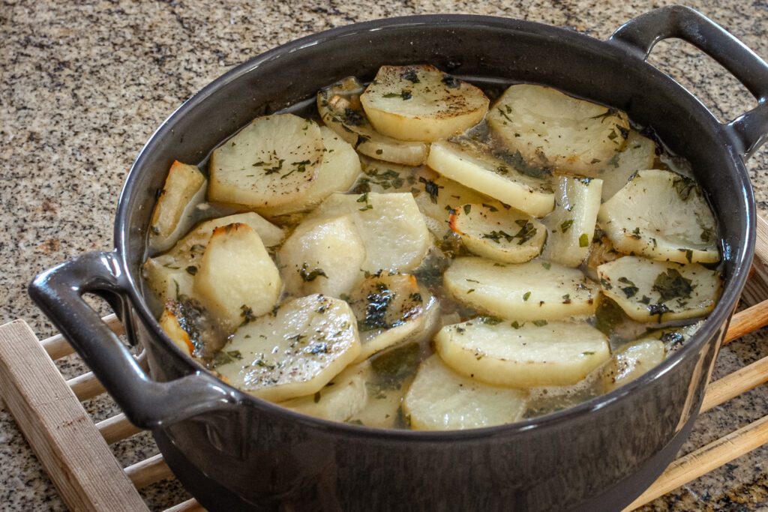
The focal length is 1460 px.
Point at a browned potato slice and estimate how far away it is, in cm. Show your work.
Pixel: (292, 348)
Edge pixels: (225, 376), (355, 322)
Apparent span = √((355 − 225)² + (376 − 322)²) = 141 px
Real span ≈ 5.2 cm
Distance = focal length × real span / apparent span = 1460 × 5.2 / 141 = 53.8 cm
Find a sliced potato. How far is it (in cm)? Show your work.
Pixel: (522, 351)
Edge pixels: (436, 348), (610, 354)
Apparent span = √((610 − 436)² + (354 − 348)²) = 174 px
Real span ≈ 6.4 cm
Distance = focal length × real span / apparent span = 1460 × 6.4 / 174 = 53.7 cm
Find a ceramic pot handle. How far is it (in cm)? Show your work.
Pixel: (110, 348)
Edge pixels: (51, 269), (186, 417)
Apparent span = √((186 − 51)² + (417 − 269)²) = 200 px
Real span ≈ 6.6 cm
Distance = focal length × real span / apparent span = 1460 × 6.6 / 200 = 48.2 cm
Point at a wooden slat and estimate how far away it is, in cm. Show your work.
Pixel: (64, 346)
Edge pixels: (45, 351), (120, 322)
Apparent span = √((120 − 45)² + (351 − 322)²) = 80 px
Real span ≈ 3.6 cm
Distance = focal length × real span / apparent span = 1460 × 3.6 / 80 = 65.7 cm
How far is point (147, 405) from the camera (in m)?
0.47
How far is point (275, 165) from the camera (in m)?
0.62
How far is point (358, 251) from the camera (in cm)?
57.9
